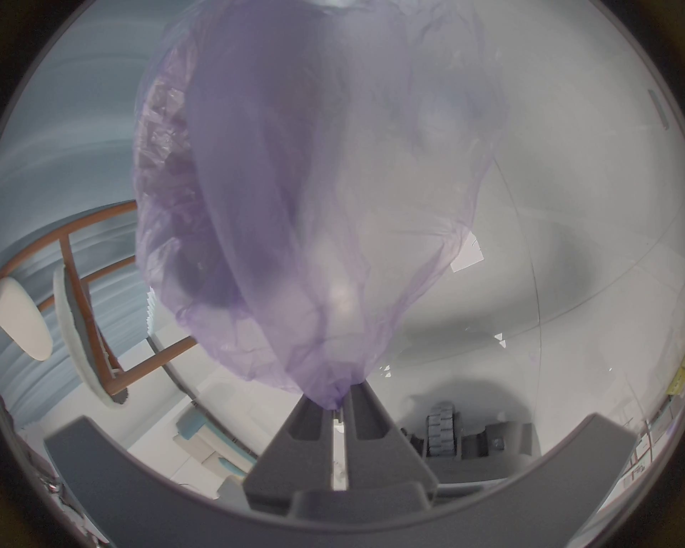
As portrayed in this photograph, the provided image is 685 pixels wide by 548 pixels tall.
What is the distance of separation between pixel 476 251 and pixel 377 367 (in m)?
0.318

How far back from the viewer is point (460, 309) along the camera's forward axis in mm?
281

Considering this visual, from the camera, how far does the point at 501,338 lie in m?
0.265

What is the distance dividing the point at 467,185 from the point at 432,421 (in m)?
0.444

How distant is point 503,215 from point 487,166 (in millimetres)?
73

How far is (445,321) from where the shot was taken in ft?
0.978

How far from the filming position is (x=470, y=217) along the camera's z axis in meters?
0.211

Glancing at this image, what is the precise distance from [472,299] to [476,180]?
0.184 meters

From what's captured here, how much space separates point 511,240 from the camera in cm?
21.2

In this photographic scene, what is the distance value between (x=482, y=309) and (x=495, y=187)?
0.196 metres

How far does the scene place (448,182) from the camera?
0.628 ft

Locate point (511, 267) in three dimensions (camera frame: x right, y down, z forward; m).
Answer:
(0.263, -0.010, 0.224)

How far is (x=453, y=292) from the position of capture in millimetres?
276

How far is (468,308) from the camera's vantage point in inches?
10.78

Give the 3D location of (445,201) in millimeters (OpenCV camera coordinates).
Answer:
(126, -88, 199)

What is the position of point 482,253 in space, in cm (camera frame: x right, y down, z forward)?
(21.3, -3.1, 23.8)

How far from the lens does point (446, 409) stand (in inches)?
12.37
